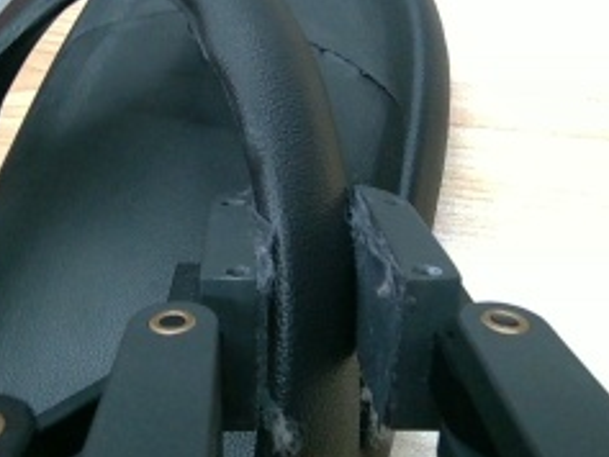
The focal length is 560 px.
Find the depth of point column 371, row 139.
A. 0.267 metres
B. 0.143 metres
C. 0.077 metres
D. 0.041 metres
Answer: B
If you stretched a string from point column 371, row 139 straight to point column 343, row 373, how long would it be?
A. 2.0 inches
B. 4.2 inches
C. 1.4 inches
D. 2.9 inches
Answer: D
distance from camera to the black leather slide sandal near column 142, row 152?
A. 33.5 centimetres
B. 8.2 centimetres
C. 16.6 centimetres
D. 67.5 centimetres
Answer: C
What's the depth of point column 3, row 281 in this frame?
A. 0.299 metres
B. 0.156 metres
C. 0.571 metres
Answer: B
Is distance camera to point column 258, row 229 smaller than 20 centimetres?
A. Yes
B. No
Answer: A
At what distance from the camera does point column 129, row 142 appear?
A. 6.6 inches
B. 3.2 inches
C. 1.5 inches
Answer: A
